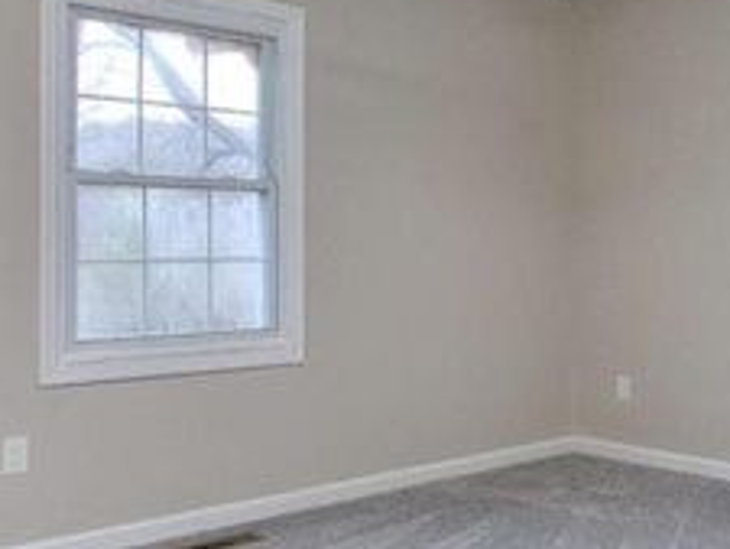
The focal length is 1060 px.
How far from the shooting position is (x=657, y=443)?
16.9 ft

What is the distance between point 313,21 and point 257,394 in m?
1.59

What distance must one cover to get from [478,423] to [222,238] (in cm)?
160

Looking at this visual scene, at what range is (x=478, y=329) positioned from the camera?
5255mm

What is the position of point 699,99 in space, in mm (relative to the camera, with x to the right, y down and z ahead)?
(1606, -848, 4894)

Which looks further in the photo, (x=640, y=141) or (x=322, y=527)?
(x=640, y=141)

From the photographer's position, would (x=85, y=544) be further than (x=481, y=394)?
No

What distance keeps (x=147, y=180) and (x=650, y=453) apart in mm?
2699

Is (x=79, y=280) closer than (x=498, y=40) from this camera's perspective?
Yes

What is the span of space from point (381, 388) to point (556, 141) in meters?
1.67

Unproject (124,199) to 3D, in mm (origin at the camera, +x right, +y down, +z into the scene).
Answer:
(-867, -286, 4299)

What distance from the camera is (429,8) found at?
504cm

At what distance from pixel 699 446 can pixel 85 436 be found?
2709 millimetres

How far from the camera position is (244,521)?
14.6 ft

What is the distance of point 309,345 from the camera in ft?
15.3

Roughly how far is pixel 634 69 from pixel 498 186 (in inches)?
36.2

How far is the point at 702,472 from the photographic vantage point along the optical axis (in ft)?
16.1

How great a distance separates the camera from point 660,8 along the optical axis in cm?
509

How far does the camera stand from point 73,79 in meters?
4.14

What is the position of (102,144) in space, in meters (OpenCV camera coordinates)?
(-0.94, -0.49, 4.24)

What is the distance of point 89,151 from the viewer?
166 inches
